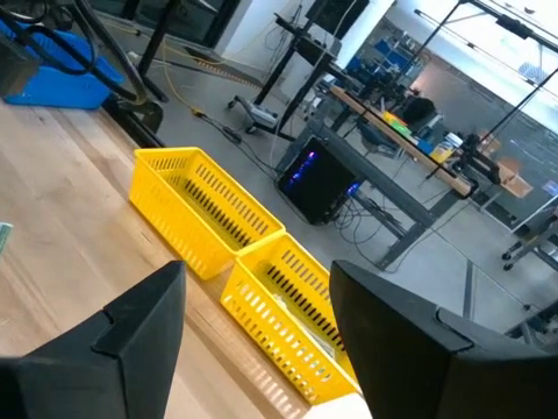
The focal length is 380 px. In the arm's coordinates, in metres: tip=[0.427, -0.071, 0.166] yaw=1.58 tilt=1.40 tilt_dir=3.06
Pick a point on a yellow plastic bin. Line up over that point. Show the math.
Yellow plastic bin: pixel (180, 178)
Spot straight below the gripper: below the image
Error right in the image ≈ 0.001 m
Error up in the image ≈ 0.335 m
Image right, in the arm's axes = (cos(yaw), sin(yaw)) = (cos(1.58), sin(1.58)) = (-0.009, 1.000)
Image up, in the arm's axes = (-sin(yaw), cos(yaw)) = (-1.000, -0.009)
Move = error right × image right + error up × image up = 0.001 × (-0.009, 1.000) + 0.335 × (-1.000, -0.009) = (-0.335, -0.002) m
Target = tip + move = (0.427, -0.071) + (-0.335, -0.002) = (0.092, -0.073) m
Distance to move = √((-0.335)² + (-0.002)²) = 0.335 m
Lined up before the move (within 0.02 m)? 0.335 ≥ 0.02, so no
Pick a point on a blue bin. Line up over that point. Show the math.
Blue bin: pixel (56, 89)
Spot straight below the gripper: below the image
Error right in the image ≈ -0.178 m
Error up in the image ≈ 0.376 m
Image right, in the arm's axes = (cos(yaw), sin(yaw)) = (cos(1.58), sin(1.58)) = (-0.009, 1.000)
Image up, in the arm's axes = (-sin(yaw), cos(yaw)) = (-1.000, -0.009)
Move = error right × image right + error up × image up = -0.178 × (-0.009, 1.000) + 0.376 × (-1.000, -0.009) = (-0.374, -0.181) m
Target = tip + move = (0.427, -0.071) + (-0.374, -0.181) = (0.053, -0.252) m
Distance to move = √((-0.374)² + (-0.181)²) = 0.415 m
Lined up before the move (within 0.02 m)? 0.415 ≥ 0.02, so no
